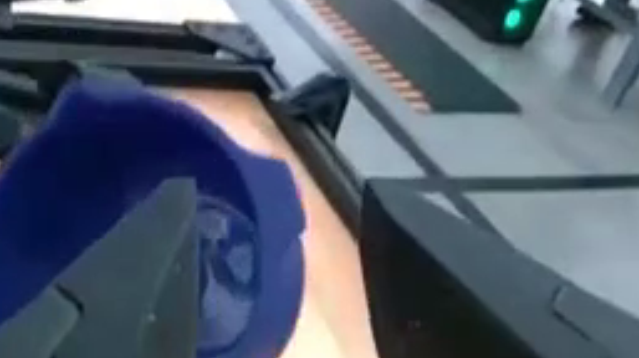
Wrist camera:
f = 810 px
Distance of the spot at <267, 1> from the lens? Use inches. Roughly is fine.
Depth: 125 in.
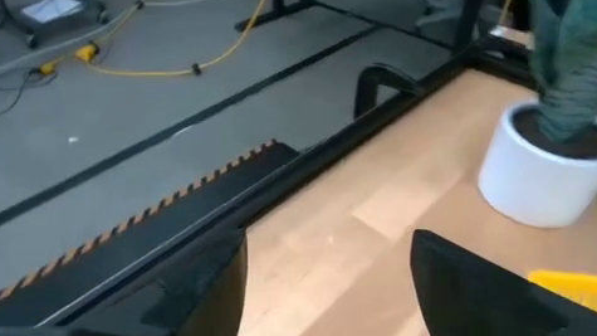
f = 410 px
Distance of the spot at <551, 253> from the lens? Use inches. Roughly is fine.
Depth: 13 in.
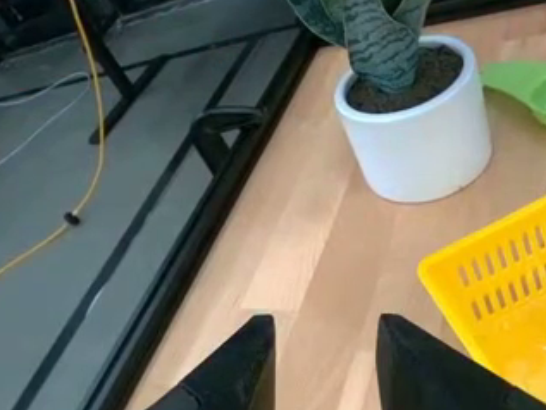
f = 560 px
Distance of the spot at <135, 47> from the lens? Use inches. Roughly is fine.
Depth: 147 in.
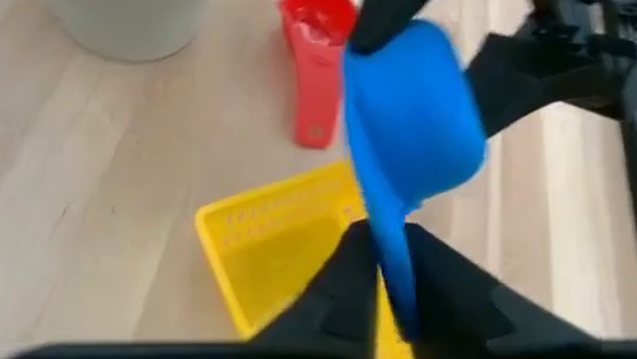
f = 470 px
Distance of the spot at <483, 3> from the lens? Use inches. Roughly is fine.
Depth: 19 in.
